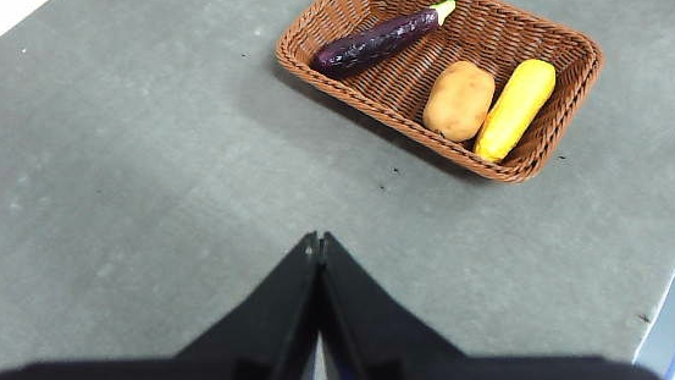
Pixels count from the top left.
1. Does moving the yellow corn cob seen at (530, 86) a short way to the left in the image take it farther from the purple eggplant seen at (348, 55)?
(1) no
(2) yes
1
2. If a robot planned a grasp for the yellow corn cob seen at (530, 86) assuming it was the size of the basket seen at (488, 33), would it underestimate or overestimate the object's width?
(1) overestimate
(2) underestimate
1
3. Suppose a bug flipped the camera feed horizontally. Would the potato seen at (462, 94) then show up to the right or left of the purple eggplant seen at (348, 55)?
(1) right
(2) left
2
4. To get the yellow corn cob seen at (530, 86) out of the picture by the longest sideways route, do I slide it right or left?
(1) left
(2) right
1
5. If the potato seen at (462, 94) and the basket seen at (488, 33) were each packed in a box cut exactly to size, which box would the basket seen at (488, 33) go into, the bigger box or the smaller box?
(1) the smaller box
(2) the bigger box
2
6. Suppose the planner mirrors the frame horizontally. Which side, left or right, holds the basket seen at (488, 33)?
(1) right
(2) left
2
